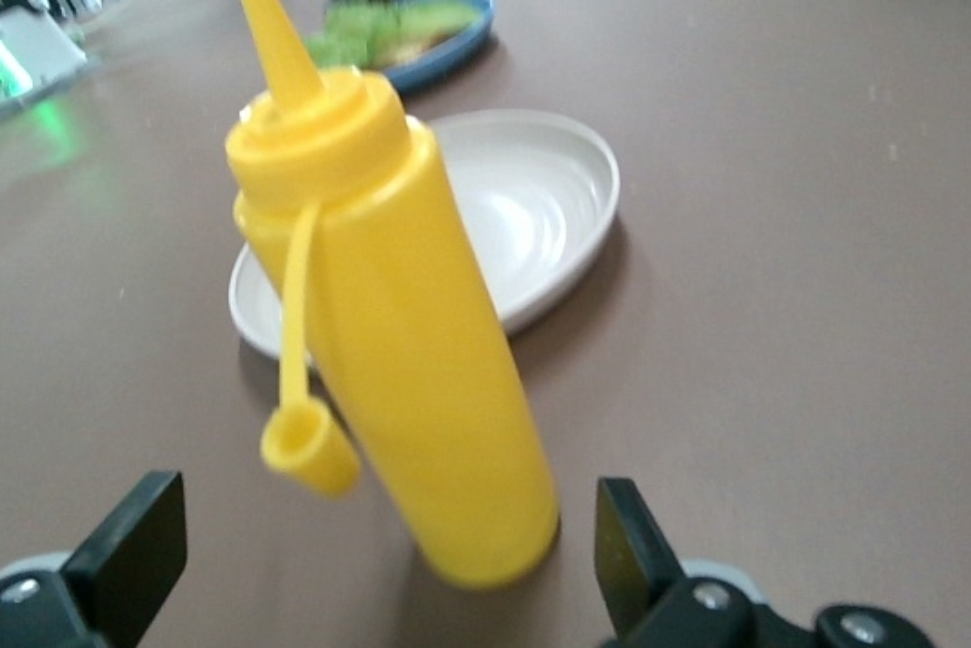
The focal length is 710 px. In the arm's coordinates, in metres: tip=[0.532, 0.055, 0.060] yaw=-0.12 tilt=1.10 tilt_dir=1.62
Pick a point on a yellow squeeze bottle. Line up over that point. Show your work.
Yellow squeeze bottle: pixel (394, 324)
Going straight down, the gripper lands at: (481, 619)
Error right in the picture ≈ 0.015 m (as if seen from straight overhead; perspective puts the point's pixel left of the landing spot)
Error up in the picture ≈ 0.012 m
Picture right, in the arm's axes = (cos(yaw), sin(yaw)) = (cos(-0.12), sin(-0.12)) = (0.993, -0.120)
Picture up, in the arm's axes = (-sin(yaw), cos(yaw)) = (0.120, 0.993)
Move = error right × picture right + error up × picture up = 0.015 × (0.993, -0.120) + 0.012 × (0.120, 0.993) = (0.016, 0.010) m
Target = tip + move = (0.532, 0.055) + (0.016, 0.010) = (0.548, 0.065) m
Length of the move = √(0.016² + 0.010²) = 0.019 m
Lined up before moving (within 0.02 m)? 0.019 < 0.02, so yes
